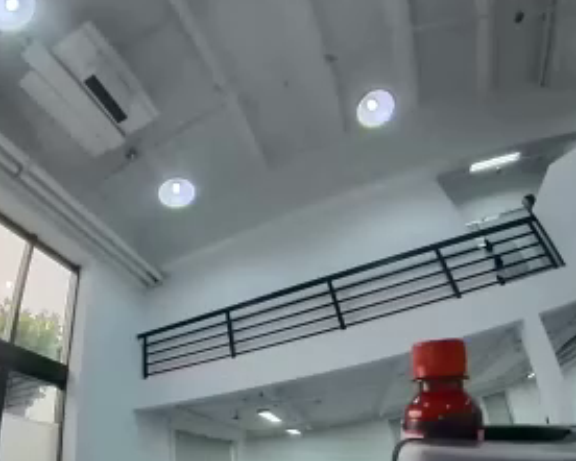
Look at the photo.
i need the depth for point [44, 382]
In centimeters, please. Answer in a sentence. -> Relative to the camera, point [44, 382] sits at a depth of 264.3 centimeters.
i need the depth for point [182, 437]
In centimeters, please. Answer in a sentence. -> Relative to the camera, point [182, 437] sits at a depth of 462.6 centimeters.
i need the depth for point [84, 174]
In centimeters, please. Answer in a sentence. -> Relative to the camera, point [84, 174] sits at a depth of 444.2 centimeters.
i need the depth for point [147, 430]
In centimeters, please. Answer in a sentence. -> Relative to the camera, point [147, 430] sits at a depth of 374.2 centimeters.
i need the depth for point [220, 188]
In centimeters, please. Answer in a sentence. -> Relative to the camera, point [220, 188] sits at a depth of 564.5 centimeters.
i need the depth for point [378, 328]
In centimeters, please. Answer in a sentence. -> Relative to the camera, point [378, 328] sits at a depth of 401.7 centimeters.
